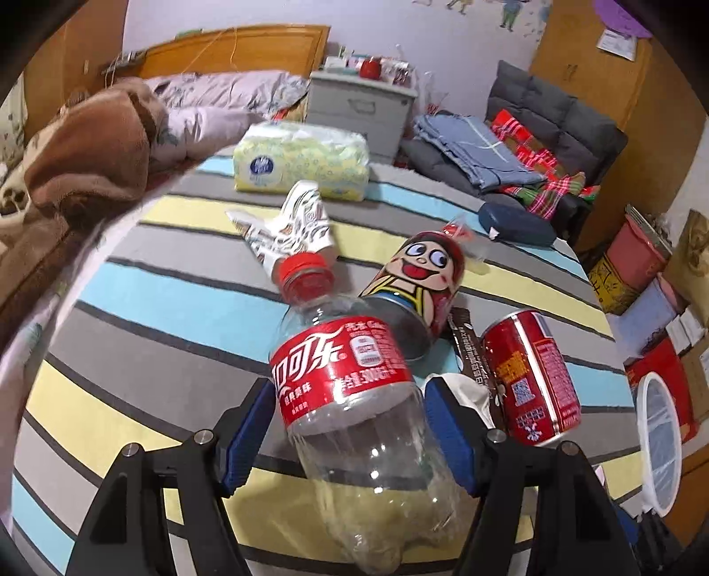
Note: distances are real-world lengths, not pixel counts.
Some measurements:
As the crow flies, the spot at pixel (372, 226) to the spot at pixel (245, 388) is 177 millimeters.
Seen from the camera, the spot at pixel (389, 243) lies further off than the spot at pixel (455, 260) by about 69 millimeters.
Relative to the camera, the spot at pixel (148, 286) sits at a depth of 156 millimeters.
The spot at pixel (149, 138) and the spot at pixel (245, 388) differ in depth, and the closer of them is the spot at pixel (245, 388).
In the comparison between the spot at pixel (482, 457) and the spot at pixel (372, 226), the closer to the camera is the spot at pixel (482, 457).
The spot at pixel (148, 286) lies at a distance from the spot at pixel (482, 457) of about 215 millimeters.
